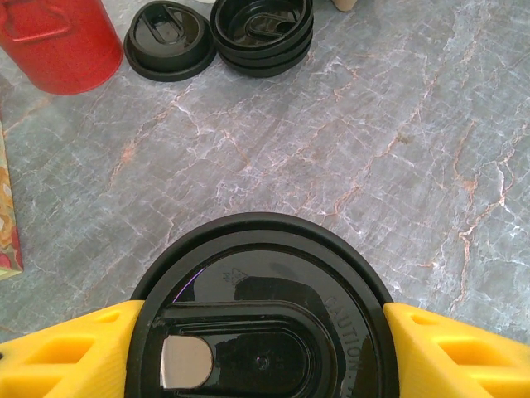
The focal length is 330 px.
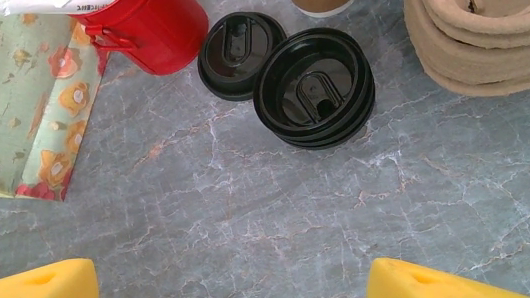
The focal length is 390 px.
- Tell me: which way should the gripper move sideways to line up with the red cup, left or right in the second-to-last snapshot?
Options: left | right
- left
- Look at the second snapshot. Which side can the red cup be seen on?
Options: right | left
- left
